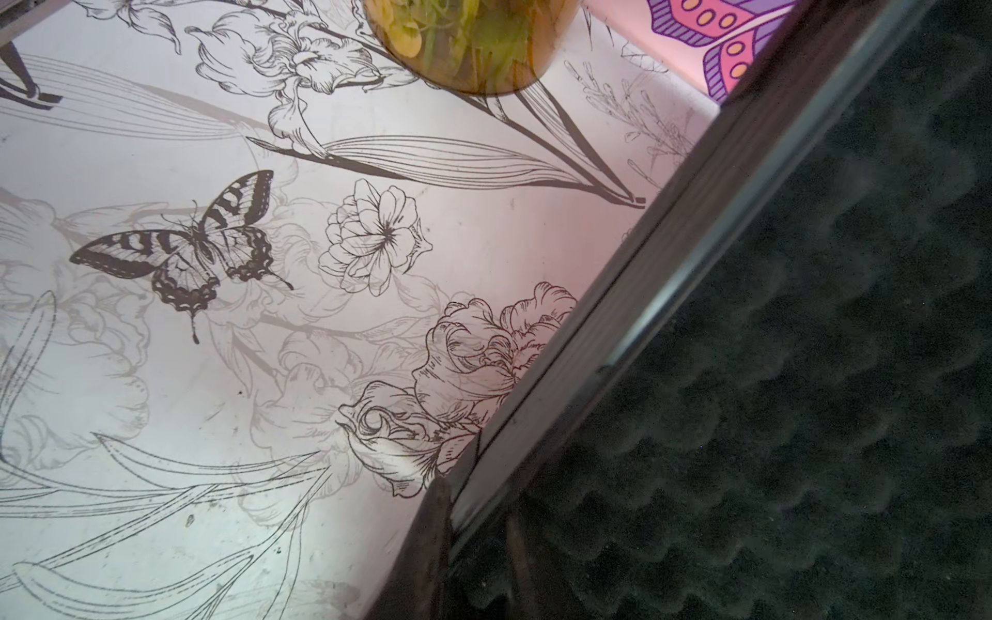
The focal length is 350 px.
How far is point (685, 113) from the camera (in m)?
0.277
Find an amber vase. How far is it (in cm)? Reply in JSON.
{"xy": [480, 46], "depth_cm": 21.4}
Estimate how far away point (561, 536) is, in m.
0.099
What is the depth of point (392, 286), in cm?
18.6
